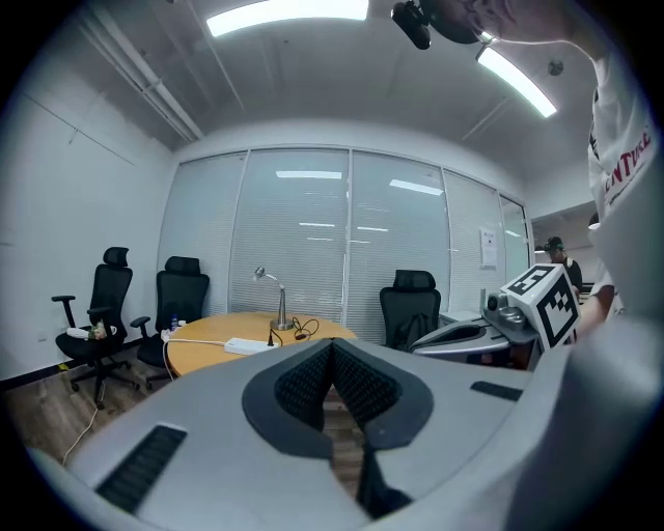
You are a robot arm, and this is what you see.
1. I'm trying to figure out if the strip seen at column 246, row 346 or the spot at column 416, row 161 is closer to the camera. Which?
Going with the strip seen at column 246, row 346.
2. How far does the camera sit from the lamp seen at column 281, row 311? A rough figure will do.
Around 3 feet.
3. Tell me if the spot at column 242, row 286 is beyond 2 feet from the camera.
Yes.
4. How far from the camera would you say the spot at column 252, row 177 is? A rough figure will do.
The spot at column 252, row 177 sits about 5 feet away.
